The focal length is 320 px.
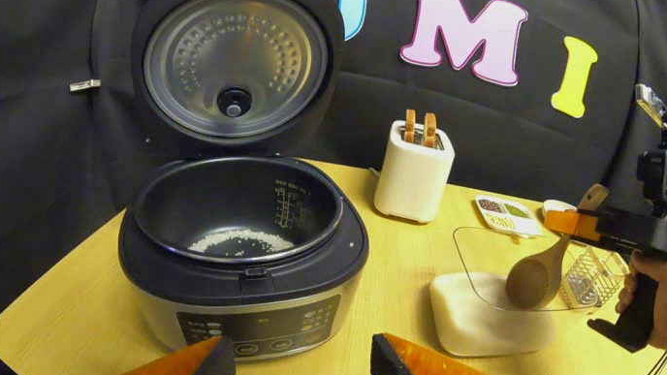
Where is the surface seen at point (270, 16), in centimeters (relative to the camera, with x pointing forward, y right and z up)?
(27.5, -6.0, 20.5)

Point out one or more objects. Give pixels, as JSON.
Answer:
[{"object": "open rice cooker", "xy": [242, 253]}]

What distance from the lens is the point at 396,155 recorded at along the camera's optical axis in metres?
0.55

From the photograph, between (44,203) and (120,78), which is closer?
(44,203)

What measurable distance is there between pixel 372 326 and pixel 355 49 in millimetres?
704

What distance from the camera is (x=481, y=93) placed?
736 mm

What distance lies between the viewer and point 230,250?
360 mm

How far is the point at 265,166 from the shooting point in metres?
0.38

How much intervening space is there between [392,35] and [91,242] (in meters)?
0.84

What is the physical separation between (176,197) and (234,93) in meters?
0.15

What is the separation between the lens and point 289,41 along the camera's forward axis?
30.6 centimetres

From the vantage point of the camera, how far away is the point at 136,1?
63.0cm

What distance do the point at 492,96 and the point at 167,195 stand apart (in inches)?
31.83

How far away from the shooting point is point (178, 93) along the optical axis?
0.31 meters

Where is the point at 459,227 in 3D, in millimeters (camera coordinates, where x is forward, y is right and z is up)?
(598, 260, -90)

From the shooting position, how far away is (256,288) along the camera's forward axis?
0.647 feet

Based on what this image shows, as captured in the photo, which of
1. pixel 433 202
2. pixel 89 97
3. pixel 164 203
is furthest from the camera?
pixel 89 97

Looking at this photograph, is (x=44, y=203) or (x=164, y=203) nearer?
(x=164, y=203)
